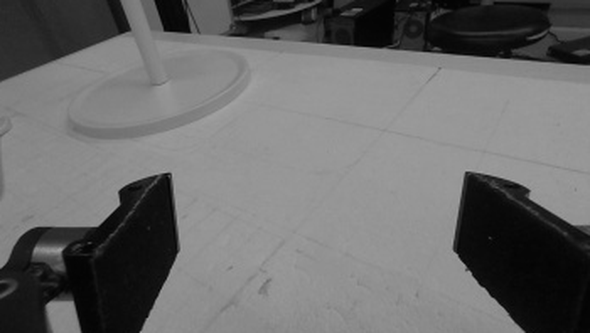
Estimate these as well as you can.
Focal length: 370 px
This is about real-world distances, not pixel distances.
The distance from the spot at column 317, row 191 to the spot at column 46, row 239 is 0.18m.
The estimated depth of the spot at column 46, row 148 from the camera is 0.35m.
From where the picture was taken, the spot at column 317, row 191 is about 0.24m away.
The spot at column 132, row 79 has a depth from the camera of 0.45m.
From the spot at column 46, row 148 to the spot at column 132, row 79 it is 0.14m.
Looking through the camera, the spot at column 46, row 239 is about 0.07m away.
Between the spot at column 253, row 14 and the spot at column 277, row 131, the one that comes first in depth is the spot at column 277, row 131.
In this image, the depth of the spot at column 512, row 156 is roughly 0.24m.
